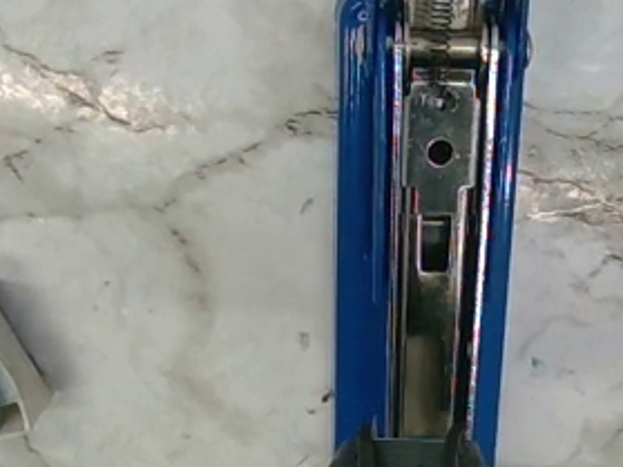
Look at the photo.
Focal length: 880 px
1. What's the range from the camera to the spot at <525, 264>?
Roughly 173 mm.
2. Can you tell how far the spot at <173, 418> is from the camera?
Roughly 192 mm.
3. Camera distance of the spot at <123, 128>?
Roughly 167 mm.
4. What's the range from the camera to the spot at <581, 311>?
Roughly 177 mm.
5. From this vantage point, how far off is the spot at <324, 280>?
Roughly 177 mm.
